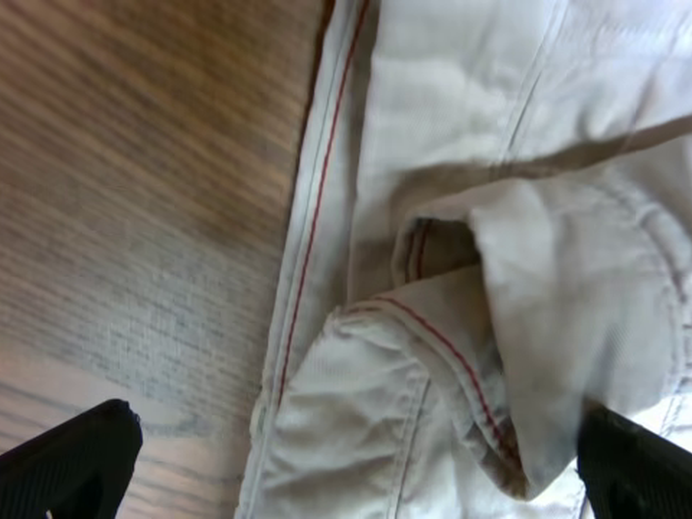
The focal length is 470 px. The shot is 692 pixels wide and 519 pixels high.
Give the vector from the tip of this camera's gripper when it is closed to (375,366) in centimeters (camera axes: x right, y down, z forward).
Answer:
(0.7, -0.1, 5.0)

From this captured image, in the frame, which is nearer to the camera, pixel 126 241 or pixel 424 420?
pixel 126 241

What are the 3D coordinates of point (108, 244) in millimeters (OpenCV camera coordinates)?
(-67, -4, 133)

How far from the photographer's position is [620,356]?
4.52 inches

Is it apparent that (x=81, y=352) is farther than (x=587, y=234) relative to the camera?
Yes

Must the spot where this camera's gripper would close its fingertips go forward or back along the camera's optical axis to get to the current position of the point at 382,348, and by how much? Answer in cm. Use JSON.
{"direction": "forward", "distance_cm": 4.5}

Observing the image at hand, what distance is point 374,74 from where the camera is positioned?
4.80 inches

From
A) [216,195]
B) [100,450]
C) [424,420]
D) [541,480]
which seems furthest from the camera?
[424,420]

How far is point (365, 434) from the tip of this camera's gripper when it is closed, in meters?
0.067

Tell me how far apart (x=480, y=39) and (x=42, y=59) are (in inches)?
4.32

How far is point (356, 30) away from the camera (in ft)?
0.393

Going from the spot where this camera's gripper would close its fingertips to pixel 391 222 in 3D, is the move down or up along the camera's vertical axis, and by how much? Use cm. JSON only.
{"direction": "up", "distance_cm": 4.5}

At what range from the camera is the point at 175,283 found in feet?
0.456

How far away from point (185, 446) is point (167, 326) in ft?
0.150

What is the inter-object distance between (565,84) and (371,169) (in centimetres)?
5.8

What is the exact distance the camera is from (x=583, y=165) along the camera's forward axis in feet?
0.445

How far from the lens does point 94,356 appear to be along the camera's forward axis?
0.475 feet

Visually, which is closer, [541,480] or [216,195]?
[541,480]

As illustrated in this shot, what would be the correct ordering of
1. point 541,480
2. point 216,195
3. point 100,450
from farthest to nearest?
1. point 216,195
2. point 541,480
3. point 100,450

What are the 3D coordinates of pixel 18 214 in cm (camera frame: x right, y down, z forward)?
(-8.8, -1.2, 12.8)

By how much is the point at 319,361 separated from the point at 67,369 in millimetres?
78

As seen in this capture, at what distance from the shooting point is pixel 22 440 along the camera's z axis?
0.501ft

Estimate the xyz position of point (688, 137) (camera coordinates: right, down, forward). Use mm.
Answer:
(99, -35, 131)

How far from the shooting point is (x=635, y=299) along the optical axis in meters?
0.120

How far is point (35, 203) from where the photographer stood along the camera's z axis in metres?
0.127

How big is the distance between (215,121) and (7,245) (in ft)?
0.221

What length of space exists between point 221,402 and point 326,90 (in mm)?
103
